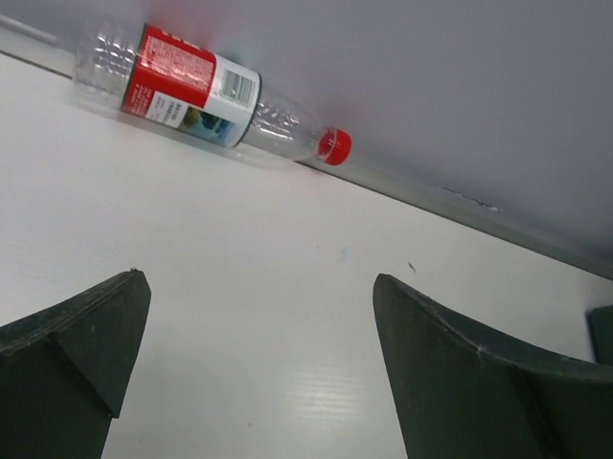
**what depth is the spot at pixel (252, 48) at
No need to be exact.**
32 centimetres

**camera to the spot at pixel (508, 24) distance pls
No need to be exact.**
30 centimetres

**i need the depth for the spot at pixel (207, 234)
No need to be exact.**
32 centimetres

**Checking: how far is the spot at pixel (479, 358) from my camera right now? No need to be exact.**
8 centimetres

